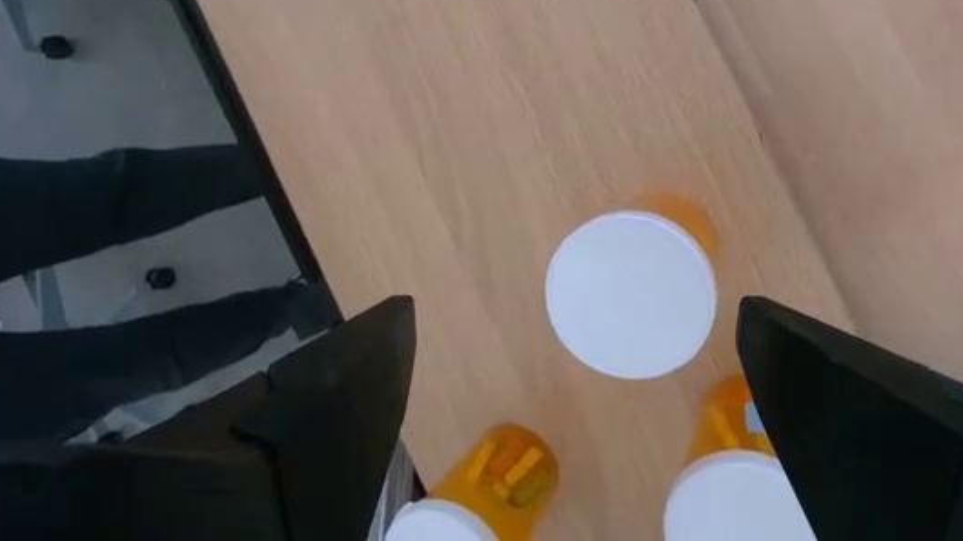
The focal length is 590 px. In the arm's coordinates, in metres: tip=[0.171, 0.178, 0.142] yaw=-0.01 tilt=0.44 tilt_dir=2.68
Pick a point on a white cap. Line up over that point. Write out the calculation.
White cap: at (630, 270)
Going straight down, the gripper lands at: (639, 261)
Offset right in the image: about -0.002 m
Offset up in the image: about -0.002 m
Image right, in the arm's axes = (cos(yaw), sin(yaw)) = (cos(-0.01), sin(-0.01)) = (1.000, -0.010)
Image up, in the arm's axes = (-sin(yaw), cos(yaw)) = (0.010, 1.000)
Move = offset right * image right + offset up * image up = -0.002 * (1.000, -0.010) + (-0.002) * (0.010, 1.000) = (-0.002, -0.002) m
Goal = tip + move = (0.171, 0.178) + (-0.002, -0.002) = (0.169, 0.176) m
Length of the move = sqrt((-0.002)^2 + (-0.002)^2) = 0.003 m
Lined up to begin with (within 0.02 m)? 0.003 < 0.02, so yes
